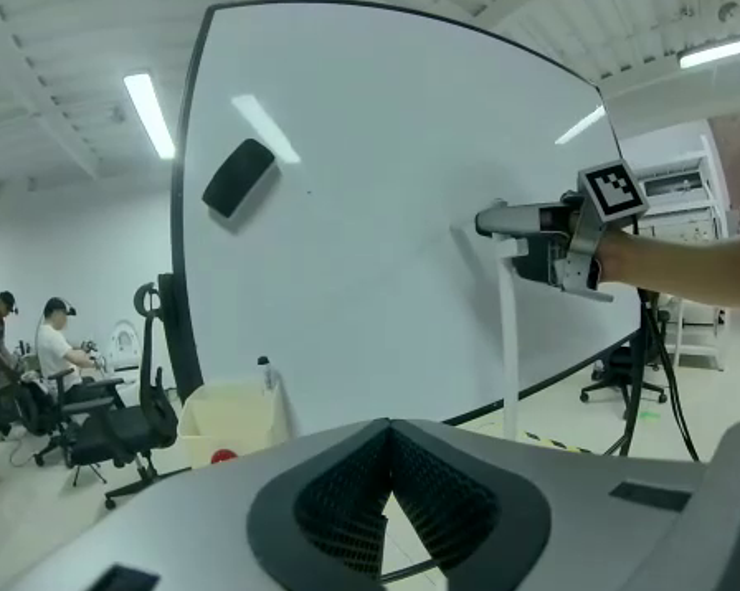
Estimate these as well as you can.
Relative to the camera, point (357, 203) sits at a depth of 36 cm.
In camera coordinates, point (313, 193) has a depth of 35 cm.
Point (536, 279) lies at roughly 29 cm from the camera.
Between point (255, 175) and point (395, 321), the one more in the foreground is point (255, 175).
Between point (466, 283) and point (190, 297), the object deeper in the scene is point (466, 283).
